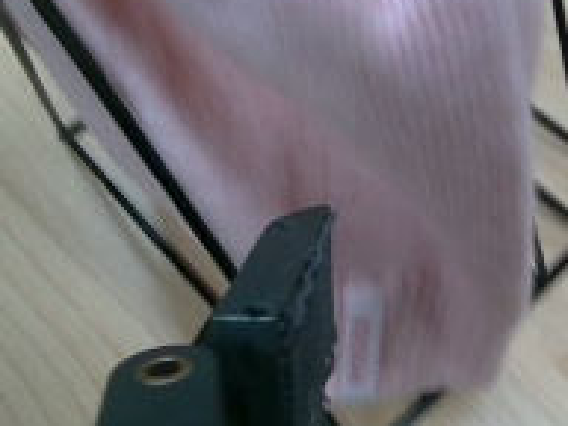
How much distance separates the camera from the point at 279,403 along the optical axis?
0.074 m

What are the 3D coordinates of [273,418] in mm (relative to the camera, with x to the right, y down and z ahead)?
(-1, 23, 74)

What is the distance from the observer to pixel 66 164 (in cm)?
29.3

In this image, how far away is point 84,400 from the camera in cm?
23.9

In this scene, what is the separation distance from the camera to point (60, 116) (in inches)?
12.07

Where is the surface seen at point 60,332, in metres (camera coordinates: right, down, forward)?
(-0.079, 0.044, 0.253)

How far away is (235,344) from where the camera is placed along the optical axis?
0.074 m

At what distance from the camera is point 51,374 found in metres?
0.245

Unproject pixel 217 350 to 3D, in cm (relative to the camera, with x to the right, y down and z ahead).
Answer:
(-0.7, 1.5, 7.5)

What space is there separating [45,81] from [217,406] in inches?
11.15

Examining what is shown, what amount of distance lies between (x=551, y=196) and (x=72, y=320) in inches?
7.54

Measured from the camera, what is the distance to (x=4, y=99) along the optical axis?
0.317 meters

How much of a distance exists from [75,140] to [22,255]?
0.181 feet

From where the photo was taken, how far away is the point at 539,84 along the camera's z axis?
11.17 inches

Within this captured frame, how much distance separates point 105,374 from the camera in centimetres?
24.2
